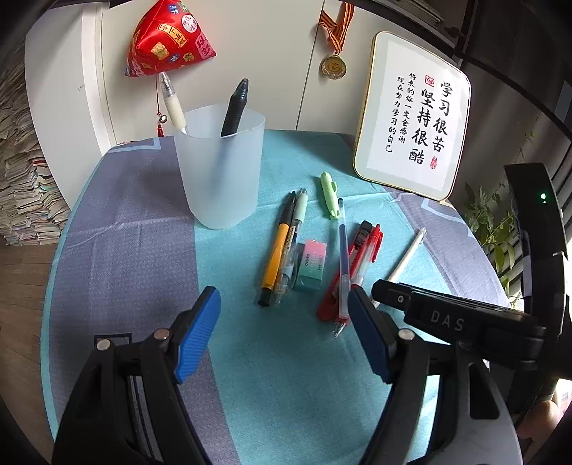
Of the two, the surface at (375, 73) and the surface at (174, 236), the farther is the surface at (375, 73).
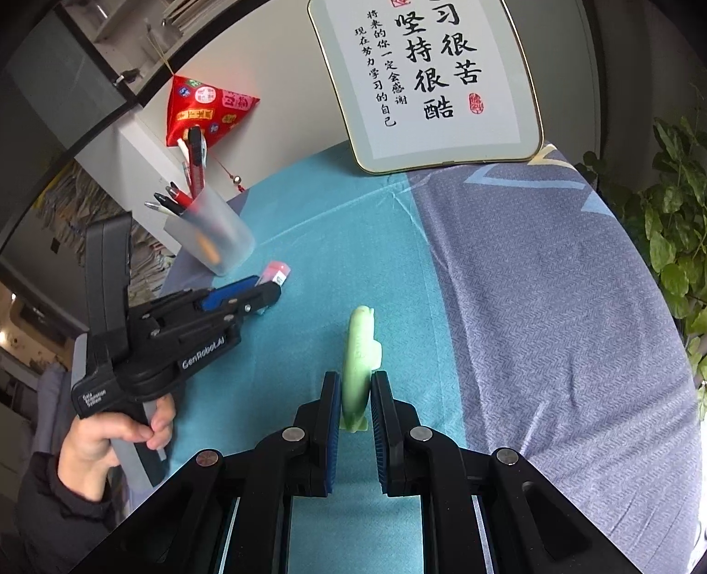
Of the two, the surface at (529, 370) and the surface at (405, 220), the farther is the surface at (405, 220).
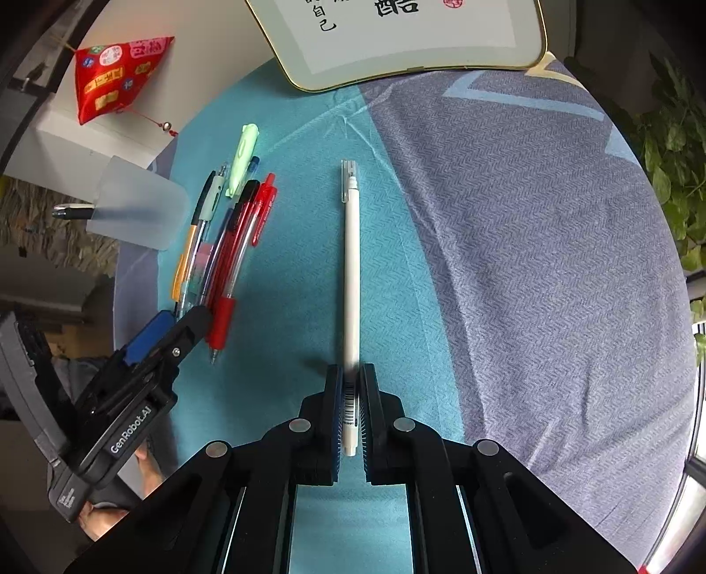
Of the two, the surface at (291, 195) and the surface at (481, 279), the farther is the surface at (291, 195).
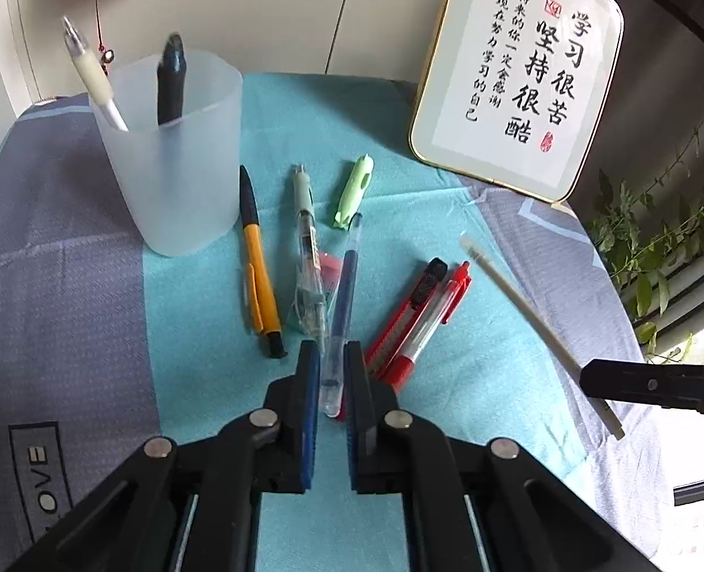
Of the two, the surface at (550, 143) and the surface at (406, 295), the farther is the surface at (550, 143).
